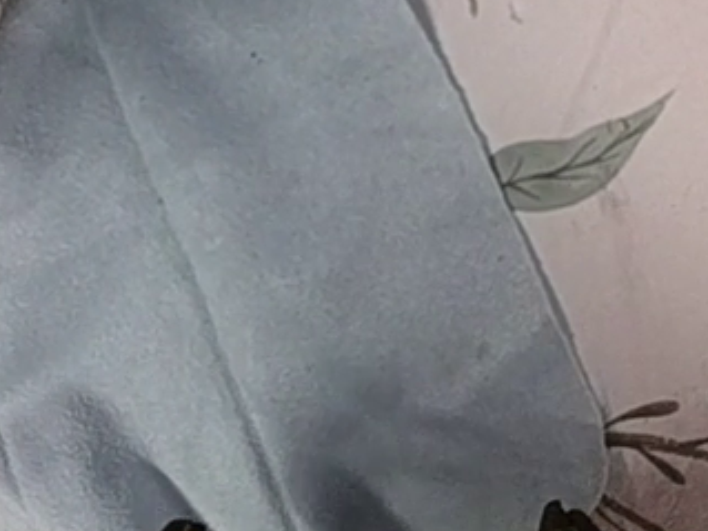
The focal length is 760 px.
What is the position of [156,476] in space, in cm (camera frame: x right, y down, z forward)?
(-3.3, 3.6, 12.4)

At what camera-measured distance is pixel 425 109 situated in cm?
10.3

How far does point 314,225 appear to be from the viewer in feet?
0.358

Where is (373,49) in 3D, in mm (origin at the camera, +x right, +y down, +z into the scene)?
(3, -30, 104)

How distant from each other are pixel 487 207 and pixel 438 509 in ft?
0.150

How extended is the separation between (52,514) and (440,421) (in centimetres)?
7.6

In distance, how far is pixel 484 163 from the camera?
0.334 ft

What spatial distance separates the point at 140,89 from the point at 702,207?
8.6cm

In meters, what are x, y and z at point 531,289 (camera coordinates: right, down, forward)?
(0.024, 0.004, 0.102)

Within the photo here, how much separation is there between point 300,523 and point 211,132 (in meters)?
0.063

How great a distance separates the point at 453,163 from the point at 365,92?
0.016 metres

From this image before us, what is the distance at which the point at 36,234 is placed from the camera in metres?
0.124

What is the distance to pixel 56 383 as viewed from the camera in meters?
0.126

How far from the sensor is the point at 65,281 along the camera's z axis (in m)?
0.123

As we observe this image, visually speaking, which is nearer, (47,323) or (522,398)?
(522,398)

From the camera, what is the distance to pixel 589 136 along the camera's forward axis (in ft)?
0.318

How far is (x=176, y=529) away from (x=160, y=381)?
0.033 metres

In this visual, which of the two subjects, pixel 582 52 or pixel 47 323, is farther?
pixel 47 323

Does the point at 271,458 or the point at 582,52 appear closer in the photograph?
the point at 582,52

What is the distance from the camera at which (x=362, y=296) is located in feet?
0.356

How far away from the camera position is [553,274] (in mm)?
101
